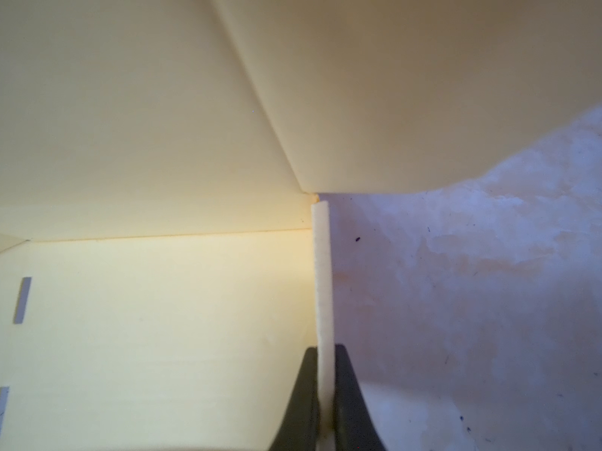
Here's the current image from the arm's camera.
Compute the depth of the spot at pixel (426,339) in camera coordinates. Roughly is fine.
15 cm.
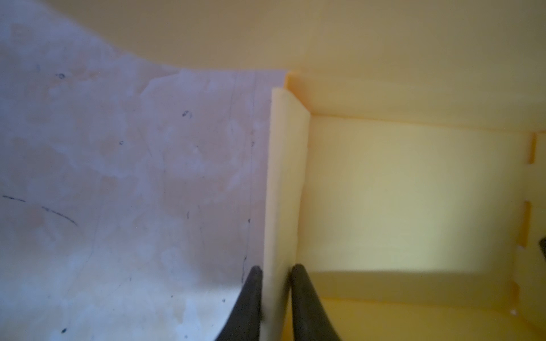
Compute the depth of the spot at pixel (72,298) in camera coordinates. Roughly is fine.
11 cm.
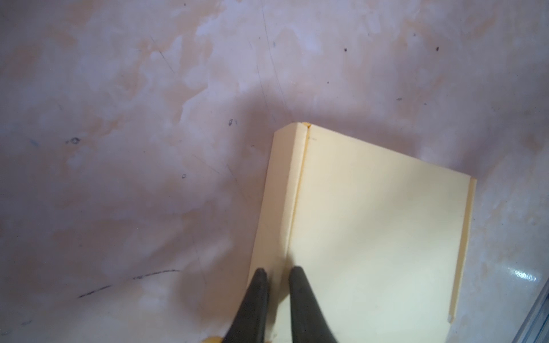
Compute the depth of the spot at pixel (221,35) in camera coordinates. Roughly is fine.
12 cm.
